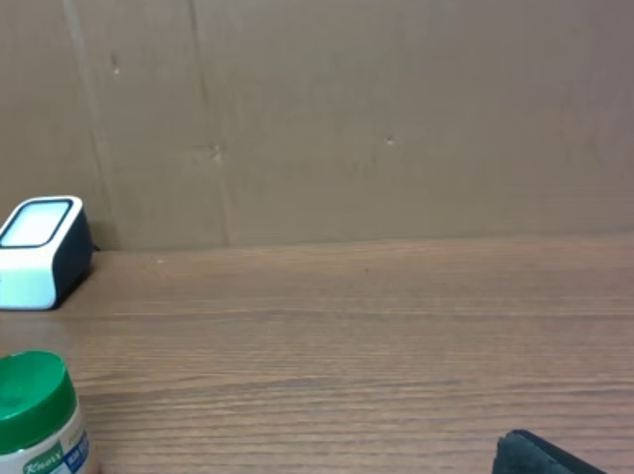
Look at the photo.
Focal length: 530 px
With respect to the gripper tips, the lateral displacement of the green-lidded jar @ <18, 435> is 120 millimeters to the left.
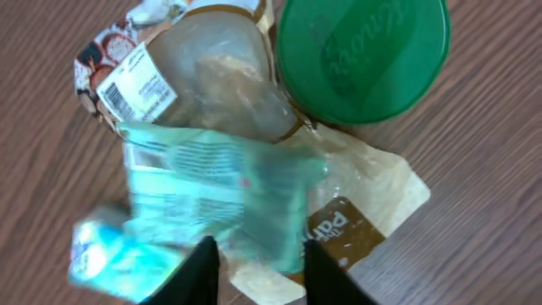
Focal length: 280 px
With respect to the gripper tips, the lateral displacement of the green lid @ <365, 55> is 38 millimeters to the right.
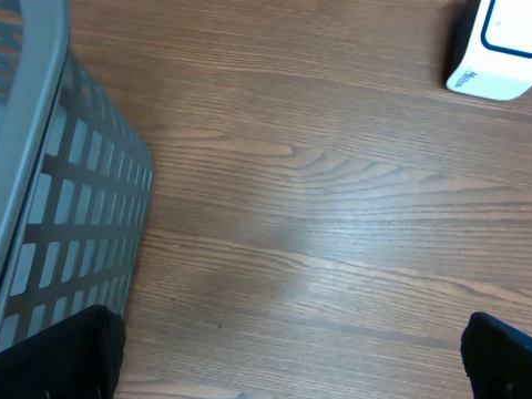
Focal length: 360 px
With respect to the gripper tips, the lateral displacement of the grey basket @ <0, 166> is 109 millimeters to the left.
